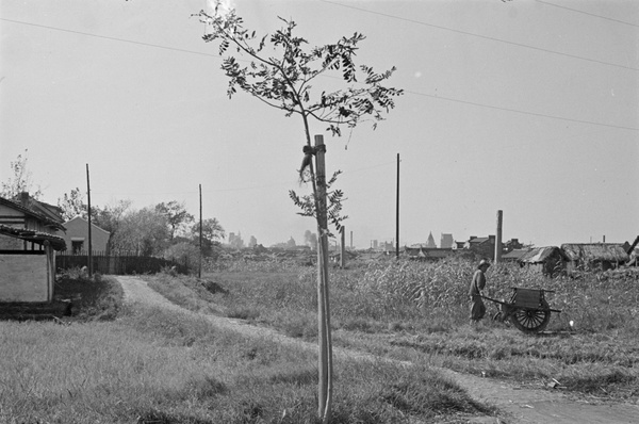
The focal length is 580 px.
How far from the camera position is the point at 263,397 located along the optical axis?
6277 mm

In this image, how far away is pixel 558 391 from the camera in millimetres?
8266

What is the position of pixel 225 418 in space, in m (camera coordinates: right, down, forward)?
(-0.94, 2.05, 5.80)

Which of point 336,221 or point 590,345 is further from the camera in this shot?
point 590,345

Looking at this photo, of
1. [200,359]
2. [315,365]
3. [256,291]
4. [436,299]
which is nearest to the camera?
[315,365]

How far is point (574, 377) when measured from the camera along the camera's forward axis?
8.62 m

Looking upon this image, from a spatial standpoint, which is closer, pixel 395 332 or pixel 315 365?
pixel 315 365

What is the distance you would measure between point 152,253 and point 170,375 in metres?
58.8

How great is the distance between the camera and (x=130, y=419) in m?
5.74

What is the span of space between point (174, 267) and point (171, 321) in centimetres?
2829

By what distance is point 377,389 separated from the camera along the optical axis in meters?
6.80

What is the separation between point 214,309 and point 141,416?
51.1 feet

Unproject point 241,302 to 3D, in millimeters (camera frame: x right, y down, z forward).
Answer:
(-3365, 3868, 25047)

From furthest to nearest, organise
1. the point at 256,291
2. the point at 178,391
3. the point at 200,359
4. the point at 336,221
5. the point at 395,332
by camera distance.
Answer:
the point at 256,291 > the point at 395,332 > the point at 200,359 > the point at 178,391 > the point at 336,221

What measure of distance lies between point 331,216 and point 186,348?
310 inches

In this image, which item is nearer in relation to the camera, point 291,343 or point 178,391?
point 178,391

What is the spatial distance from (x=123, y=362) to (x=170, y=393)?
318 centimetres

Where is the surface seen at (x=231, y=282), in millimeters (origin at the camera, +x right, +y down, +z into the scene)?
(-6026, 4858, 39969)

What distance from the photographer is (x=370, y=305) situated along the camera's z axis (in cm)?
1956

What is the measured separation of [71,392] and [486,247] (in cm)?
6327

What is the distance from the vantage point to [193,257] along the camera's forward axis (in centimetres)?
5522

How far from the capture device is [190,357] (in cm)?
1075

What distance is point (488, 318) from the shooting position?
632 inches
